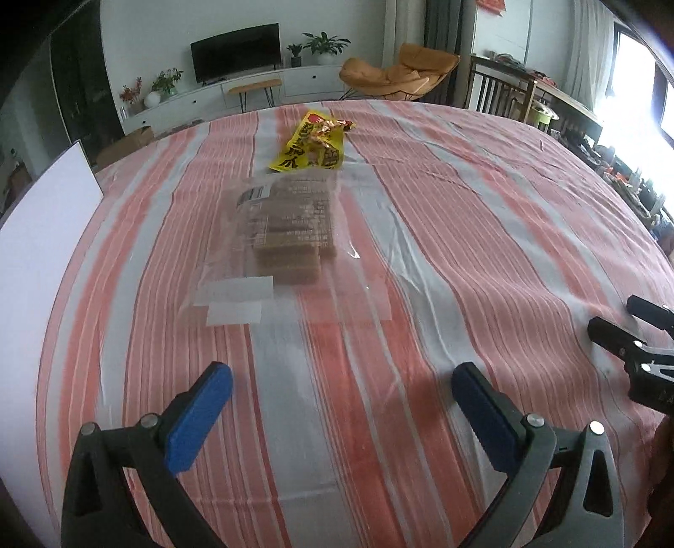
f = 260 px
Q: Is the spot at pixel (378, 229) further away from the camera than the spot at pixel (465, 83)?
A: Nope.
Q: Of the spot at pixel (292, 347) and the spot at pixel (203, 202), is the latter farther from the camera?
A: Yep.
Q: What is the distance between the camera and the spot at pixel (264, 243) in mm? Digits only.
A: 121
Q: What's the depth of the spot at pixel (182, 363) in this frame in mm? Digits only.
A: 110
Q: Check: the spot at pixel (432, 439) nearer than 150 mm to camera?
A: Yep.
